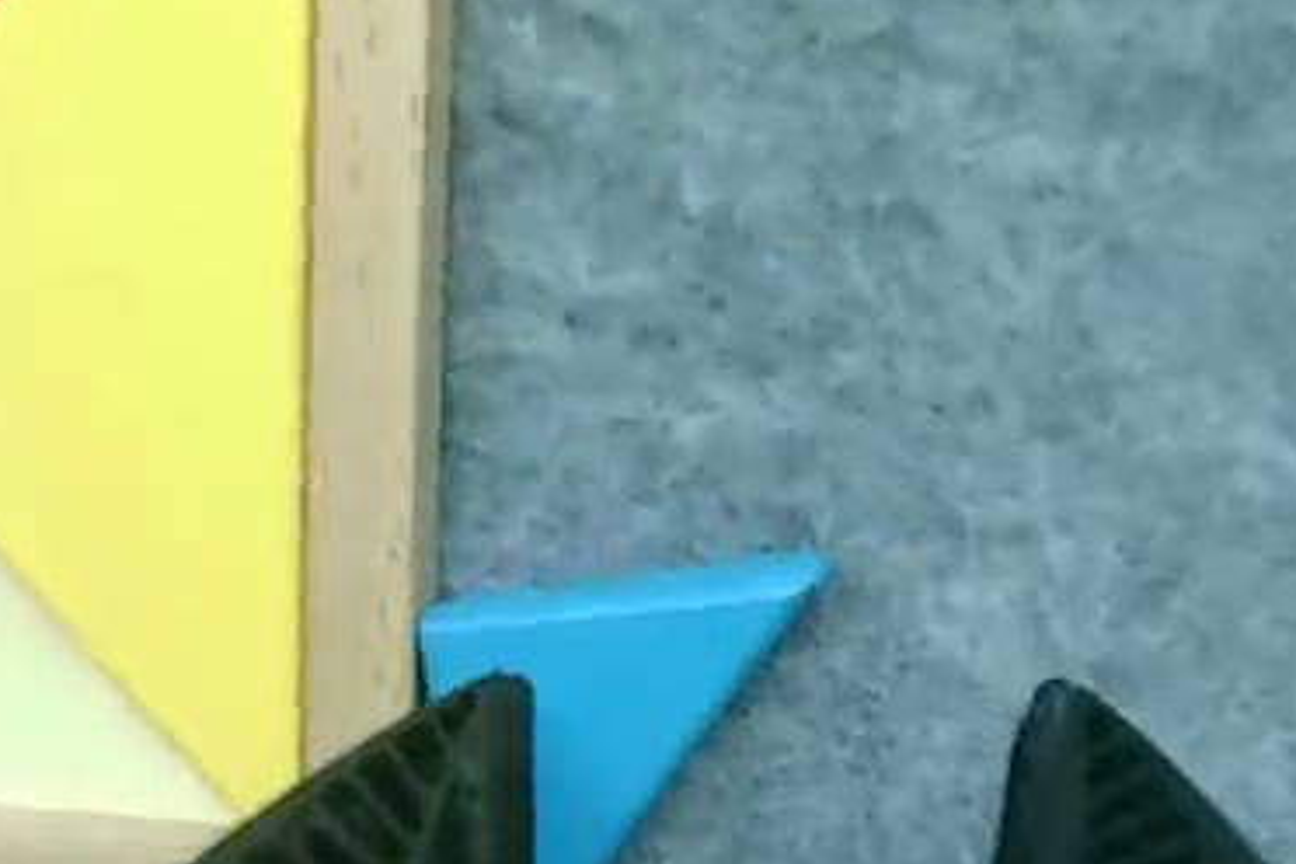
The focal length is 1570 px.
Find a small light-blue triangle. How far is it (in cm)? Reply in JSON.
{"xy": [635, 663], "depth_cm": 12.5}
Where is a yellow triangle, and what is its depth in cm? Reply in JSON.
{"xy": [47, 270], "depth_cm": 12.9}
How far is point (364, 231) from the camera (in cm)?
12.6
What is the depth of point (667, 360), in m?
0.13
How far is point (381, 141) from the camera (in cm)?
12.5
